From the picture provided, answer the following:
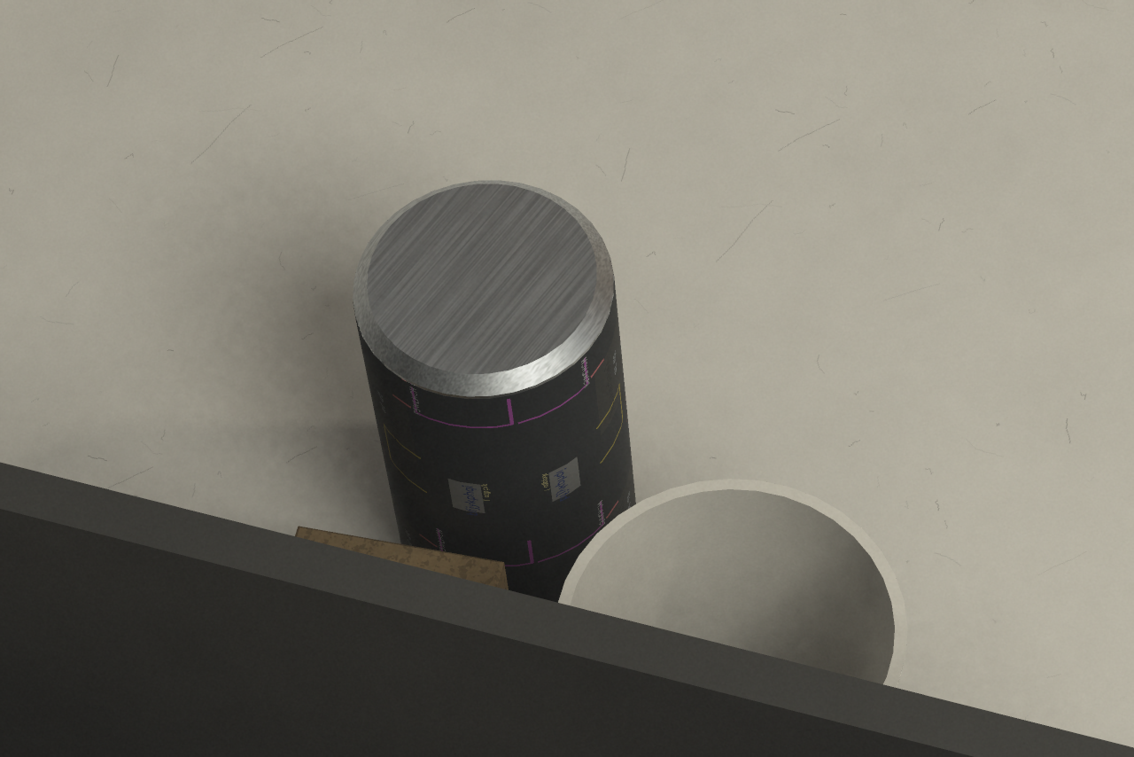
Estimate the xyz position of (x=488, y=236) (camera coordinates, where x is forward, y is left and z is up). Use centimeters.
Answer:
(94.1, 2.0, 3.6)

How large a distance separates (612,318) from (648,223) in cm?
15.5

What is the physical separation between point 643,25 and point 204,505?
20.7cm

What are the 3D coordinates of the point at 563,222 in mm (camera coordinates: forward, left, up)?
(942, 1, 40)

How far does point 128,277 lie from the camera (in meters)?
1.091

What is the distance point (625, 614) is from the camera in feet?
3.036

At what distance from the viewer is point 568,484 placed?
96.5 cm

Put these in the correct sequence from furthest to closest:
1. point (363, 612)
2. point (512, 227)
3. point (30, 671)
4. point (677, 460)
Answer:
point (677, 460) > point (512, 227) > point (30, 671) > point (363, 612)

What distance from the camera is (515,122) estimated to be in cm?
111.3

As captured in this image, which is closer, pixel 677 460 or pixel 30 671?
pixel 30 671

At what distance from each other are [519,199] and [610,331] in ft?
0.138

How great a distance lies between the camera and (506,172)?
1103 mm

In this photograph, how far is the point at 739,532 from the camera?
36.14 inches

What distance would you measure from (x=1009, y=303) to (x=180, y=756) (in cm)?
31.2

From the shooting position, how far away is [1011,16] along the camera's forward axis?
1122 millimetres

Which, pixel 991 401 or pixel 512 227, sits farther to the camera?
pixel 991 401

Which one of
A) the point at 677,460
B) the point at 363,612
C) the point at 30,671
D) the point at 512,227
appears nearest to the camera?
the point at 363,612

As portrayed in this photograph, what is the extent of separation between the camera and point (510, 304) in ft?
3.050

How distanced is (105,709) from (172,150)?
293mm

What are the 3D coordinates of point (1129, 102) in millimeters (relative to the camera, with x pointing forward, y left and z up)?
(1102, -166, 82)

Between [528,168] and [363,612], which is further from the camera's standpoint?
[528,168]

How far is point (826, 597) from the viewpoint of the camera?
92.4 cm

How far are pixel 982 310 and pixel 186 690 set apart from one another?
318 millimetres
